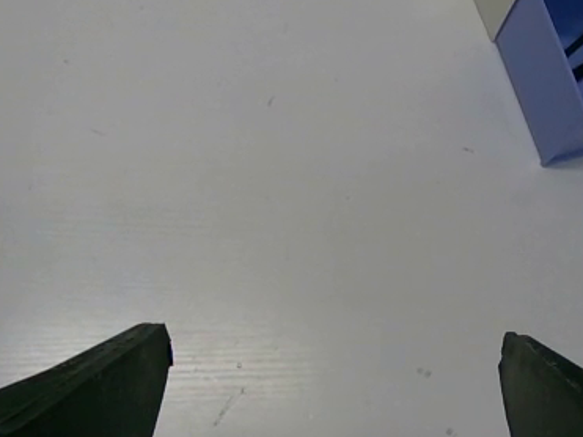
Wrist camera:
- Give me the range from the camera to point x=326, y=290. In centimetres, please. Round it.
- Approx. 40 centimetres.
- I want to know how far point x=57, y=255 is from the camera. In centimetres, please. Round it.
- Approx. 40 centimetres.
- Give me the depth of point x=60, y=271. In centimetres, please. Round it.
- Approx. 40 centimetres.
